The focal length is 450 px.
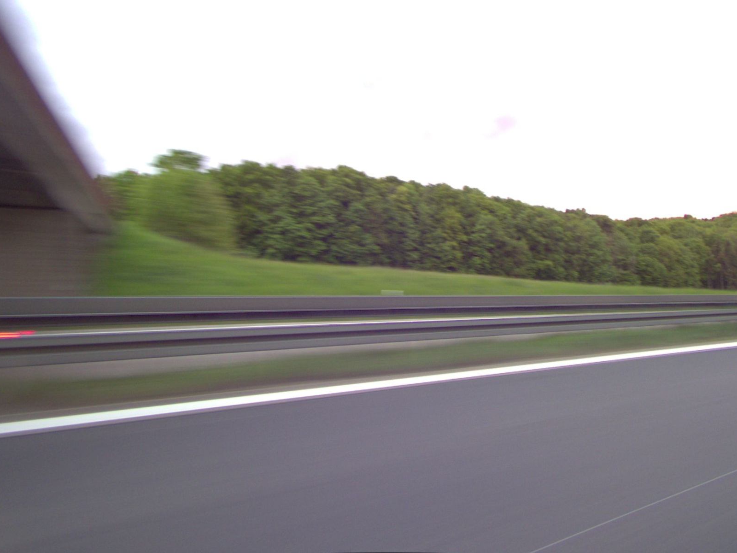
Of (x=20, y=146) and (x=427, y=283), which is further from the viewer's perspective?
(x=427, y=283)

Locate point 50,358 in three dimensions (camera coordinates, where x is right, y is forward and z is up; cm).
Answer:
(-348, 516, -87)

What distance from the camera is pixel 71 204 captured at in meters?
18.3

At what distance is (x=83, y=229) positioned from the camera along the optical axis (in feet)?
60.2

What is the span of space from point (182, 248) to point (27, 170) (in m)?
12.2

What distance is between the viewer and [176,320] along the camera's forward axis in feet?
26.6

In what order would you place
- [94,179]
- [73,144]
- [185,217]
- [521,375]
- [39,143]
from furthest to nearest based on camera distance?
[185,217], [94,179], [73,144], [39,143], [521,375]

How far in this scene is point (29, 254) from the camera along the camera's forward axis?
57.4ft

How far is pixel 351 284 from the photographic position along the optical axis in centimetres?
2684

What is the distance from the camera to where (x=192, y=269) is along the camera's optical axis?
24.6 metres

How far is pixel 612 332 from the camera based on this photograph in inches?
462

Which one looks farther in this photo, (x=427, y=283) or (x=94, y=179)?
(x=427, y=283)

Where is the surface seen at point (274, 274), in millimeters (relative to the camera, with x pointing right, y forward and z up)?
(-5334, 26219, 114)

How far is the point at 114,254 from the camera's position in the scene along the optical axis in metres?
24.3

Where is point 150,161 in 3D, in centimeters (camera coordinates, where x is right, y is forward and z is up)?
(-2377, 5105, 1205)

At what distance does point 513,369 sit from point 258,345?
405cm

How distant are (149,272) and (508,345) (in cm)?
1993

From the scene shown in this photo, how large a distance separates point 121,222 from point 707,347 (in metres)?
30.7

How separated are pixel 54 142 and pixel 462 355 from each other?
14033 millimetres

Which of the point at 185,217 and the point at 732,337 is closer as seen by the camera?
the point at 732,337

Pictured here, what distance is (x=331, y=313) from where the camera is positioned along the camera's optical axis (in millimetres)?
9582

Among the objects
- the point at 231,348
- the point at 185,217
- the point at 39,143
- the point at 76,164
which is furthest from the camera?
the point at 185,217

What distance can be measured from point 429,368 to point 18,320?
252 inches
